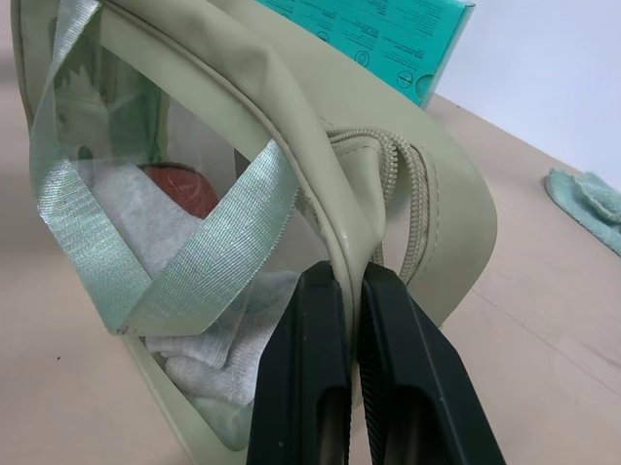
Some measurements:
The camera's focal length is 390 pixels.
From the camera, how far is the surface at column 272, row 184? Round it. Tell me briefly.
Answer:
Close to 4 inches.
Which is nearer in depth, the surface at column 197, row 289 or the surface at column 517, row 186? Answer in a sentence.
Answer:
The nearer one is the surface at column 197, row 289.
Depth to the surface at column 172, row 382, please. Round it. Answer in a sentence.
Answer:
It's 7 inches away.
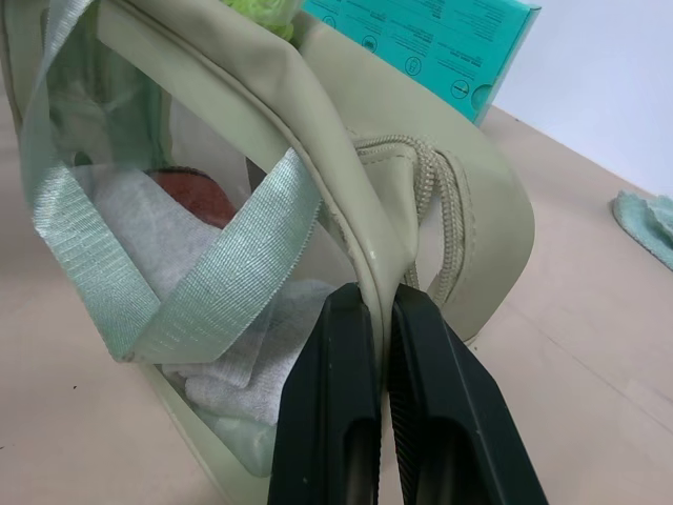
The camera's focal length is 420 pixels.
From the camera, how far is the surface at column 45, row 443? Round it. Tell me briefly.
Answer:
Close to 7 inches.
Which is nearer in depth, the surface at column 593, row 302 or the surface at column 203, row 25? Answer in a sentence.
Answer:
The nearer one is the surface at column 203, row 25.
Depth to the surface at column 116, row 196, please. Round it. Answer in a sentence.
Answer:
It's 7 inches away.
